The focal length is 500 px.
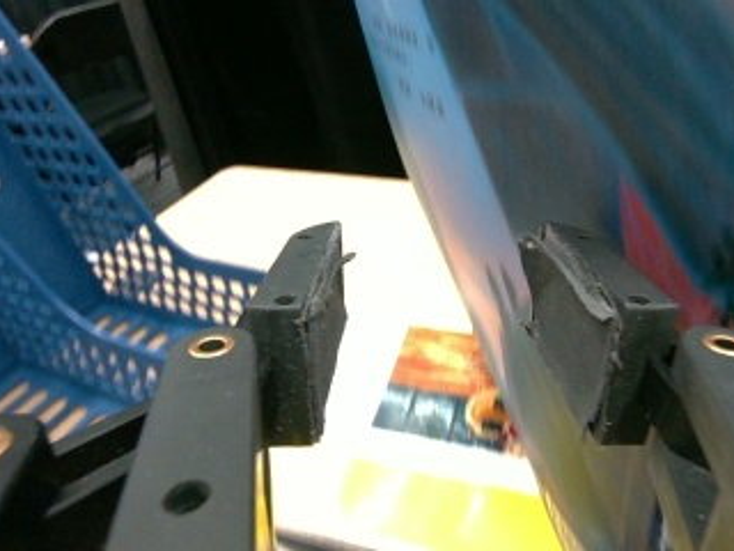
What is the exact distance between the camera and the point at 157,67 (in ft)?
4.640

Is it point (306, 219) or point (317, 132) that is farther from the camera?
point (317, 132)

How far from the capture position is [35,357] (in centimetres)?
40.2

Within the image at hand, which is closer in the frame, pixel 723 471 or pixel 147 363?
pixel 723 471

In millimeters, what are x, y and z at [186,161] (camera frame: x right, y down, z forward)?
(-556, -354, 1600)

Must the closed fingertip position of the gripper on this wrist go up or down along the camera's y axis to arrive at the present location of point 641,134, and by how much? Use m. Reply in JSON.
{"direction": "up", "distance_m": 0.024}

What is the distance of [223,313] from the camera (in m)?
0.394

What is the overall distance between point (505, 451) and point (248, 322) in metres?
0.196

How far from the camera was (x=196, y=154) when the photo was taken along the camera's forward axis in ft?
5.174

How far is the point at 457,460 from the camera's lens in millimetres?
240

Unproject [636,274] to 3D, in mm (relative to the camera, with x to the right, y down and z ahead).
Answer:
(46, 0, 82)

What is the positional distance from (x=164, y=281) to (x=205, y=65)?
4.079 feet

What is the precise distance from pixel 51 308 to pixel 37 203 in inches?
5.61

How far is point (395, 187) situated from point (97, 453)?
21.38 inches

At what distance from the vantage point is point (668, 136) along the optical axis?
9.2 cm

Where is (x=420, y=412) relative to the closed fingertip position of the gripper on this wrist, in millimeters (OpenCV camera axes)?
(15, 78, 158)

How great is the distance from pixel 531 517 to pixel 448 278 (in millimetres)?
252

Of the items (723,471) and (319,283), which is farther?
(319,283)

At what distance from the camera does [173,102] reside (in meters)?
1.474

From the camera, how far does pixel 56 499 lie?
6.4cm

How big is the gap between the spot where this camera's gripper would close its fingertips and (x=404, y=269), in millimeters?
356

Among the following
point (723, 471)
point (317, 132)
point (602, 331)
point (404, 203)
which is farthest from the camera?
point (317, 132)

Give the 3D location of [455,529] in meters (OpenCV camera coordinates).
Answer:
(0.039, 0.111, 0.215)

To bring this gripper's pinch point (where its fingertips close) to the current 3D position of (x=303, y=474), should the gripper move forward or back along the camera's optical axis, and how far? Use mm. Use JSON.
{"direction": "forward", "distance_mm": 141}

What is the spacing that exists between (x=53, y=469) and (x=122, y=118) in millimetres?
2041

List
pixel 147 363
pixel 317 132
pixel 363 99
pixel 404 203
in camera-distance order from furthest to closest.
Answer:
pixel 317 132 > pixel 363 99 > pixel 404 203 > pixel 147 363

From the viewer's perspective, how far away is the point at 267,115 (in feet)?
4.956
